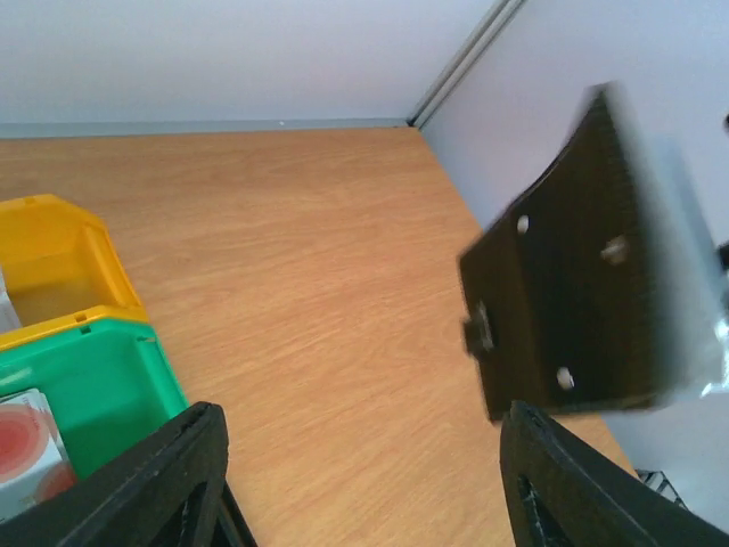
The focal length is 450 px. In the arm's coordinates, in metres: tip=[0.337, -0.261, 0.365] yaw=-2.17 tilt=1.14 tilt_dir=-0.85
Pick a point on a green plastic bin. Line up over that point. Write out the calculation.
Green plastic bin: at (115, 389)
Where the gripper would land: (148, 542)
Error right in the image ~ -0.060 m
Error up in the image ~ 0.111 m
Image right, in the arm's axes = (cos(yaw), sin(yaw)) = (cos(-2.17), sin(-2.17)) = (-0.564, -0.826)
Image up, in the arm's axes = (-sin(yaw), cos(yaw)) = (0.826, -0.564)
Move = error right * image right + error up * image up = -0.060 * (-0.564, -0.826) + 0.111 * (0.826, -0.564) = (0.126, -0.013) m
Target = tip + move = (0.337, -0.261) + (0.126, -0.013) = (0.463, -0.274) m
Length of the move = sqrt(0.126**2 + (-0.013)**2) = 0.127 m
Already lined up (within 0.02 m)? 0.127 >= 0.02, so no
